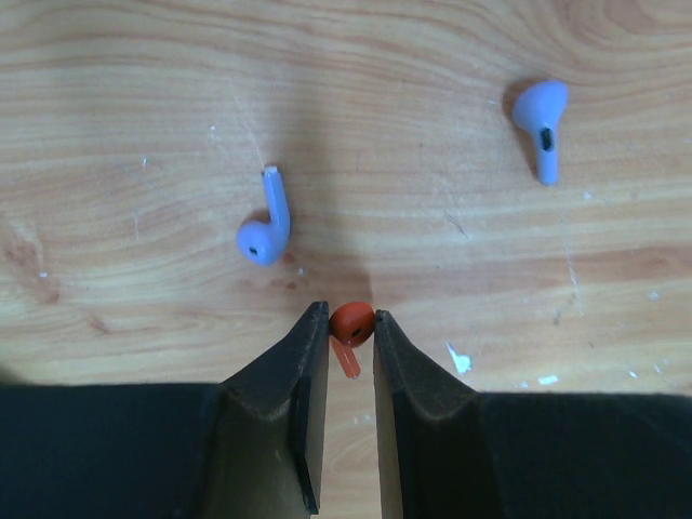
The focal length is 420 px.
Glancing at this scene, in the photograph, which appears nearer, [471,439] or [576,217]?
[471,439]

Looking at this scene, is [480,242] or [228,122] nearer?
[228,122]

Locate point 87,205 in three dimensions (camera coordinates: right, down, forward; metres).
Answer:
(-0.089, -0.019, 0.141)

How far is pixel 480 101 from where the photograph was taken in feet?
0.434

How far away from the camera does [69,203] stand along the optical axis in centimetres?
14.0

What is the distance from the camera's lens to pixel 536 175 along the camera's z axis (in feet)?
0.470

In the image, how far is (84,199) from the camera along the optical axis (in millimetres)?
140

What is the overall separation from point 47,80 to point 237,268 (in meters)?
0.080

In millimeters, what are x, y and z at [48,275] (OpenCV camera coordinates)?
(-110, 4, 151)

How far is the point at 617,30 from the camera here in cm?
12.6

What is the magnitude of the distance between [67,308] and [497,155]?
6.50 inches

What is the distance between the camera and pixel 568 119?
0.447 feet

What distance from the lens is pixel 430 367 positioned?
0.092 metres

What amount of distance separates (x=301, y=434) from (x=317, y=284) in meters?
0.096

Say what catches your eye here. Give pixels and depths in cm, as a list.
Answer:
- wooden tabletop (433, 65): 12.7 cm
- orange-red earbud (351, 322): 13.9 cm

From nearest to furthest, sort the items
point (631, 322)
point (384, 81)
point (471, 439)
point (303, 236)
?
point (471, 439)
point (384, 81)
point (303, 236)
point (631, 322)

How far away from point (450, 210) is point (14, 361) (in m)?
0.179

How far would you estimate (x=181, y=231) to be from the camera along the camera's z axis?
0.146m
